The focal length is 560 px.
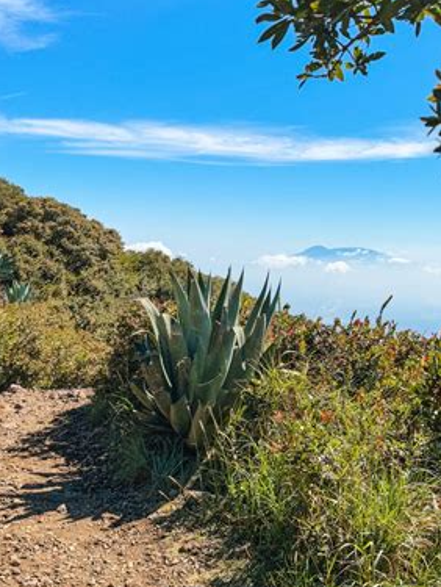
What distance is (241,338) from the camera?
15.6ft

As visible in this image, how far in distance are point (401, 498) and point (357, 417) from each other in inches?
39.1

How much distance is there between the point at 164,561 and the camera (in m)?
3.40

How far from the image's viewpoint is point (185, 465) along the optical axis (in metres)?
4.34

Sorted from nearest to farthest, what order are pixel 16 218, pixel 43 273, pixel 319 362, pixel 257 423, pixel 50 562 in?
pixel 50 562 < pixel 257 423 < pixel 319 362 < pixel 43 273 < pixel 16 218

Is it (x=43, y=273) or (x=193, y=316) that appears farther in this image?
(x=43, y=273)

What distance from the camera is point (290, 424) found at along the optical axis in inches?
149

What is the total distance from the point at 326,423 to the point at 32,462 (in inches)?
102

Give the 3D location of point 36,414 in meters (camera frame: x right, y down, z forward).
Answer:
(-1.95, 1.29, 6.01)

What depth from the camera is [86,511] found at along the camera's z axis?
3994 mm

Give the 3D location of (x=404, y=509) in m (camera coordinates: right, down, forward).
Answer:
(1.00, 1.18, 2.98)

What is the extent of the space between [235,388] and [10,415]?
266 cm

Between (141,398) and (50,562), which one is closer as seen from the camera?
(50,562)

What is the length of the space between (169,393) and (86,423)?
1548mm

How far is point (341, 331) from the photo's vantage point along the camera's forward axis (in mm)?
5770

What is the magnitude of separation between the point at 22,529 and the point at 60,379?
400cm

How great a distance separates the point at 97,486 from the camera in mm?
4425

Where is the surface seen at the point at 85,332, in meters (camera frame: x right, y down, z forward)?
(-2.87, 0.84, 11.98)

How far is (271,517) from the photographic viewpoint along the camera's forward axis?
11.0 feet

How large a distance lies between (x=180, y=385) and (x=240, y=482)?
1.02m

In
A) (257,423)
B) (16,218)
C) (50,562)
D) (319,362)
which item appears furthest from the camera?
(16,218)

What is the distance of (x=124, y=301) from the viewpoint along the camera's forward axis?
17.6 m
